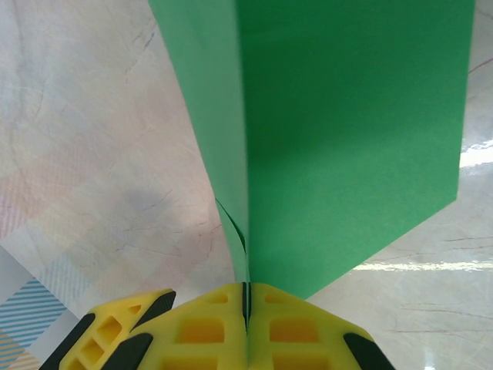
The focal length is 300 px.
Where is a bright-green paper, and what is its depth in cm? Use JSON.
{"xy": [326, 103], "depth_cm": 9.7}
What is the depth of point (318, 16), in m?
0.083
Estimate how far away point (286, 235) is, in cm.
13.7
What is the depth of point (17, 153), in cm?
24.0
